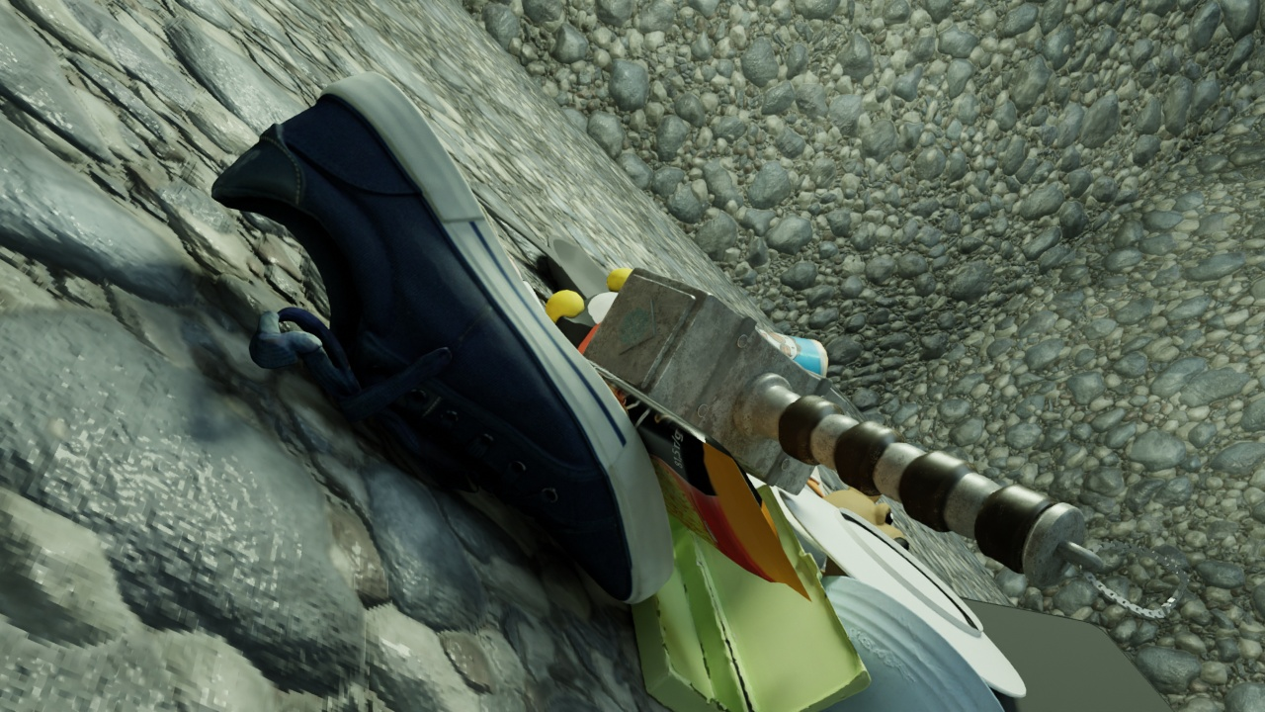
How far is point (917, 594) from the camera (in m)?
0.62
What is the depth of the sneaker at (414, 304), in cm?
42.9
